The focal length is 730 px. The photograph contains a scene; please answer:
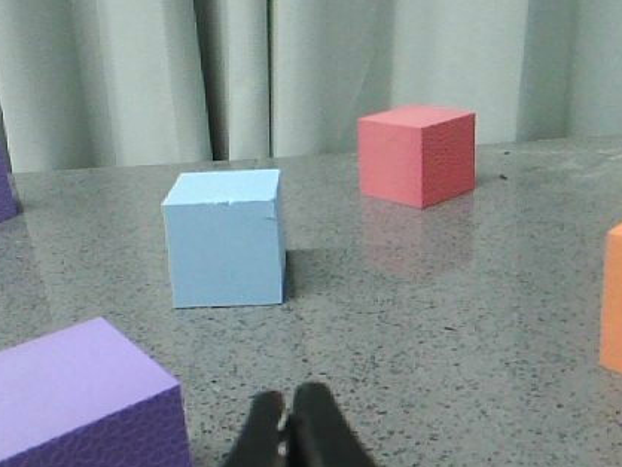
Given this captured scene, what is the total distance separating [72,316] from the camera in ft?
1.317

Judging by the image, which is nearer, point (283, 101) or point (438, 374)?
point (438, 374)

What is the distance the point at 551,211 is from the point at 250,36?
0.312 meters

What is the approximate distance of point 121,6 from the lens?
26.13 inches

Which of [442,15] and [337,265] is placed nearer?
[337,265]

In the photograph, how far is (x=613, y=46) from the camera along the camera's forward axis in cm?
69.7

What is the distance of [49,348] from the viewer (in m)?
0.239

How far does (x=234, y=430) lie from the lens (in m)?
0.292

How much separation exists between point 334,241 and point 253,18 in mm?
273

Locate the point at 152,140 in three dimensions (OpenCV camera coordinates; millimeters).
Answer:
(-153, -90, 702)

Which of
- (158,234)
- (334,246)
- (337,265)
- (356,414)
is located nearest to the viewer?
(356,414)

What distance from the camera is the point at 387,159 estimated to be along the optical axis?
54.0 cm

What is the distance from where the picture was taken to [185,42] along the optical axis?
2.189ft

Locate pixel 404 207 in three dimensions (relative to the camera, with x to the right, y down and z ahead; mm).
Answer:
(67, -19, 535)

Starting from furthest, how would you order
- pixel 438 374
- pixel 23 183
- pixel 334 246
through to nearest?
pixel 23 183 → pixel 334 246 → pixel 438 374

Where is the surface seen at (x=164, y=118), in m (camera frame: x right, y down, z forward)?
(-0.139, -0.109, 0.690)

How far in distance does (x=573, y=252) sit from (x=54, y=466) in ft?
1.107

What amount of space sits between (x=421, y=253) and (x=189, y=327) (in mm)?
155

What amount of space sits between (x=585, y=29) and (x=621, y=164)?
0.536 ft

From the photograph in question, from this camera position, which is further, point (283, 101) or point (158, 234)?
point (283, 101)

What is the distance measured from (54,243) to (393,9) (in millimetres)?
383

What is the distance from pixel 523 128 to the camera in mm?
698

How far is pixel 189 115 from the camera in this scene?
689 mm
